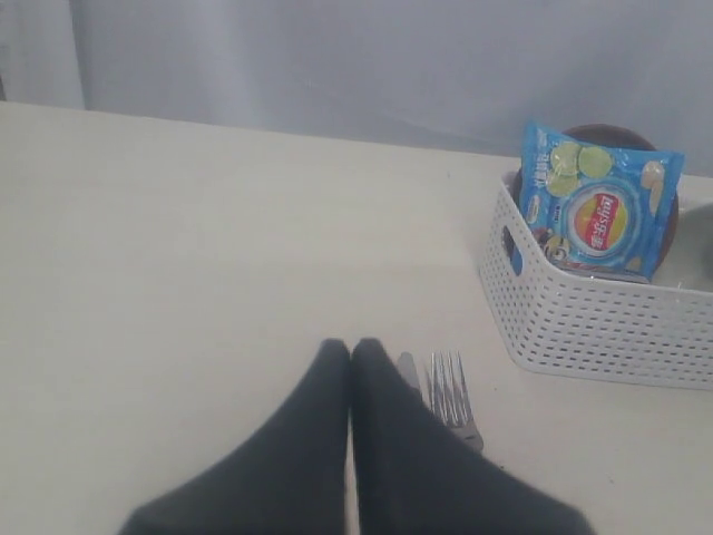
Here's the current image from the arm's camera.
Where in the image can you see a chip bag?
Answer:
(596, 212)
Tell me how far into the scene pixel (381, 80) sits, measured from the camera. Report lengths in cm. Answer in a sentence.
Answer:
The distance between the lens and pixel (381, 80) is 74.9 centimetres.
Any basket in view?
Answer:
Yep.
